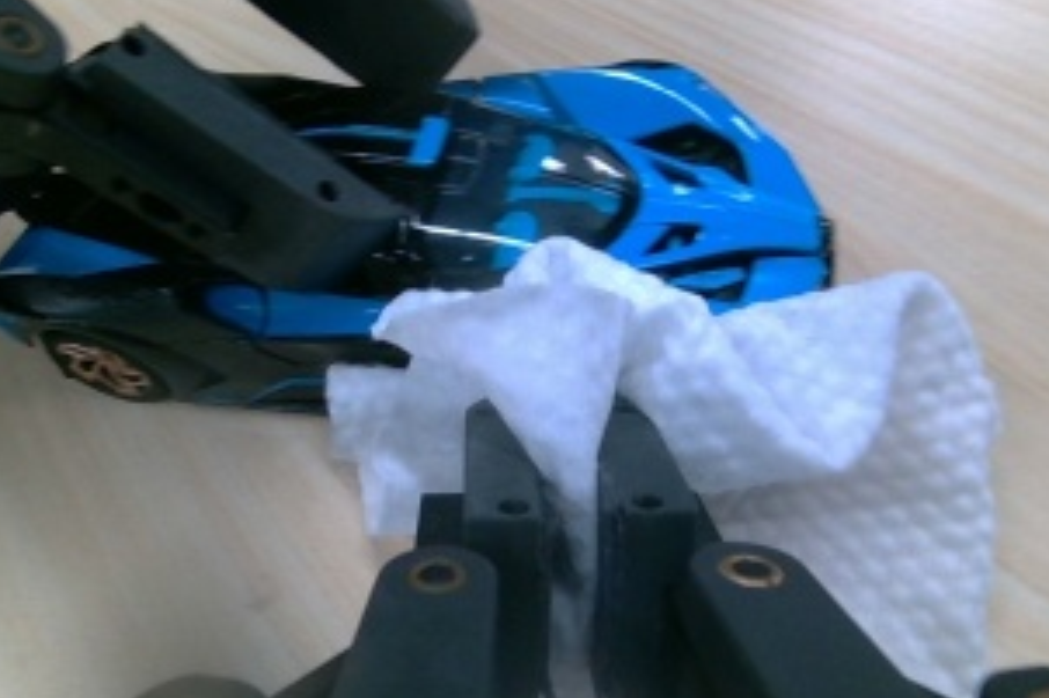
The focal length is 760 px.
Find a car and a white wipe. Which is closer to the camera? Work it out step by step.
Car: at (613, 158), depth ≈ 12.4 cm
White wipe: at (814, 397), depth ≈ 7.9 cm
Compare the depths: 7.9 < 12.4
Closer: white wipe
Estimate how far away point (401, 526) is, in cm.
10.4
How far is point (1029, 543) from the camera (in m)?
0.102
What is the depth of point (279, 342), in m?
0.117
